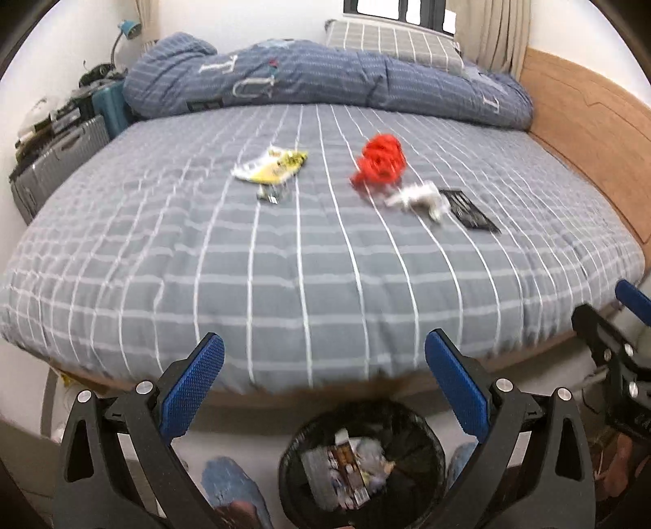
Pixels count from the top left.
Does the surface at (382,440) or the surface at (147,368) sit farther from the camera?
surface at (382,440)
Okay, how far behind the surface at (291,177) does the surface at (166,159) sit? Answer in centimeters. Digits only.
6.4
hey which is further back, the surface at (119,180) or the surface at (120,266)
surface at (119,180)
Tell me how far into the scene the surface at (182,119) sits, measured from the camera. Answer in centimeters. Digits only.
67.7
